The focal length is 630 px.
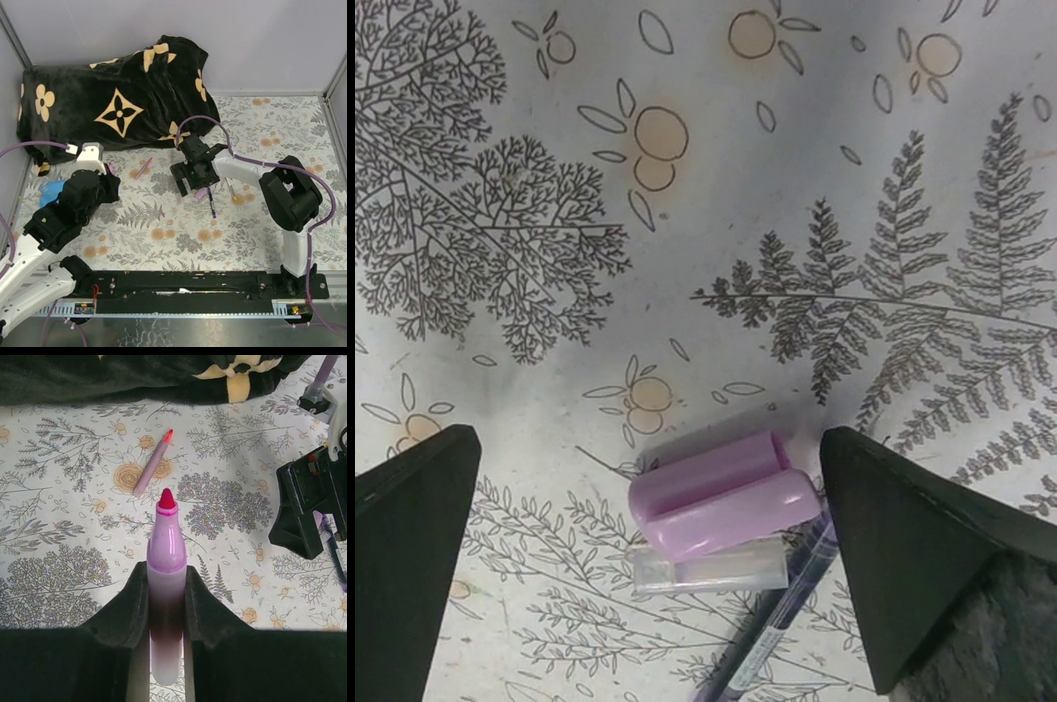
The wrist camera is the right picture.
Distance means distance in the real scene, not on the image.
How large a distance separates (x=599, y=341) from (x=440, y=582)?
0.061 metres

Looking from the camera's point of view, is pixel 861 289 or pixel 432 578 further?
pixel 861 289

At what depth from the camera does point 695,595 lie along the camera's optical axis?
0.183m

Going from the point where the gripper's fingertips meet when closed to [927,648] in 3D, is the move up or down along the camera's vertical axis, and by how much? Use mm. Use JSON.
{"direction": "down", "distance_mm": 24}

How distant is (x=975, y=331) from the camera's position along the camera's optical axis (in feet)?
0.469

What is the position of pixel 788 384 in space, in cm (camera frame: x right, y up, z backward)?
(1.9, -0.8, -15.0)

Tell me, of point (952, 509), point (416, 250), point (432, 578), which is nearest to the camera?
point (952, 509)

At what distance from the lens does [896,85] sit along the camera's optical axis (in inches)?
4.74

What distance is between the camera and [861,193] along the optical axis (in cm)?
12.9

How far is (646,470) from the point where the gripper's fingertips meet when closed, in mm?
18

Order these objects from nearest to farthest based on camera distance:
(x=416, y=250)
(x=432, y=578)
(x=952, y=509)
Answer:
(x=952, y=509)
(x=432, y=578)
(x=416, y=250)

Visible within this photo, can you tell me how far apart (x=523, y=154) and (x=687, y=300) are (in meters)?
0.046

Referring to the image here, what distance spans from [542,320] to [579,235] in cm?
2.3

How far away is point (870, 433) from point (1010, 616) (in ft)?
0.273

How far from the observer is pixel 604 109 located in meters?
0.122

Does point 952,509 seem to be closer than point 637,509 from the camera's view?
Yes

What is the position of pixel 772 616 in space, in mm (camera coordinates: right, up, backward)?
(18, -72, -173)

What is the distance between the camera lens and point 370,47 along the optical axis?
11.7 centimetres

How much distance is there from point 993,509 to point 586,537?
112 millimetres

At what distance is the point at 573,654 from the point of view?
196mm

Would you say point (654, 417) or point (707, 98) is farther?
point (654, 417)

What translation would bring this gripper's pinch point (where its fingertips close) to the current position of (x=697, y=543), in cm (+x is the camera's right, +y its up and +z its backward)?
(1.2, -2.5, 0.0)

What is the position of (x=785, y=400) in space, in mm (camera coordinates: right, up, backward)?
(18, -12, -152)

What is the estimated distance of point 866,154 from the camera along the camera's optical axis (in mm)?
126

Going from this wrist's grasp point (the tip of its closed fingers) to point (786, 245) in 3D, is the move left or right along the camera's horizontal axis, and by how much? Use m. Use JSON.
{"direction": "right", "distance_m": 0.030}

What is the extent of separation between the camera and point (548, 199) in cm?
13.0

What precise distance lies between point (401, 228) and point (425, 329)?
25 mm
